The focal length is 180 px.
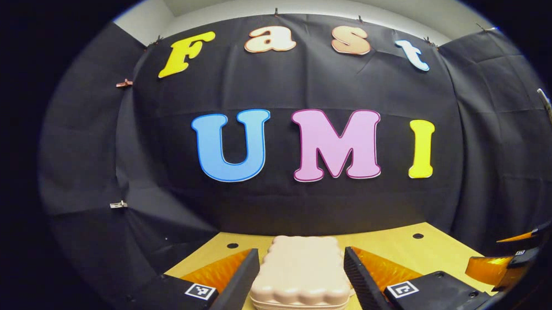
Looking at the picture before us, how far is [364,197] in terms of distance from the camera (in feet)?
2.237

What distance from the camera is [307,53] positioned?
67.7 centimetres

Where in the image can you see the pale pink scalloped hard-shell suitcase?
(301, 276)

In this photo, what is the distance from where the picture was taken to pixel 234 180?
28.68 inches

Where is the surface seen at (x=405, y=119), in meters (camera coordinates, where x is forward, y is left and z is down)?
(0.630, -0.579, -0.200)

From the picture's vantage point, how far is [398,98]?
627 mm

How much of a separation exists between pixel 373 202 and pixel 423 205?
0.318 m

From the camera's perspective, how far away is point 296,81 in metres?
0.691

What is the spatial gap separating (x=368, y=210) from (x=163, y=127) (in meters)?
1.118

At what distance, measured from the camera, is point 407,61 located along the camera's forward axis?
1.990 feet

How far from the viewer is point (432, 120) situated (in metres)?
0.603

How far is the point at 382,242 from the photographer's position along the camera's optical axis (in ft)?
1.898

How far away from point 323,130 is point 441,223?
3.107ft

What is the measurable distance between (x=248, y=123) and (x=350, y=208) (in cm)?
60.9

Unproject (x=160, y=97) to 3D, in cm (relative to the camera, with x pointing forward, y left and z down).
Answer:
(79.1, 66.5, -38.0)

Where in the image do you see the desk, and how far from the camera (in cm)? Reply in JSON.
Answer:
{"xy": [389, 246], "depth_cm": 53.3}

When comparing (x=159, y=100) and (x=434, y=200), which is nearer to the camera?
(x=434, y=200)
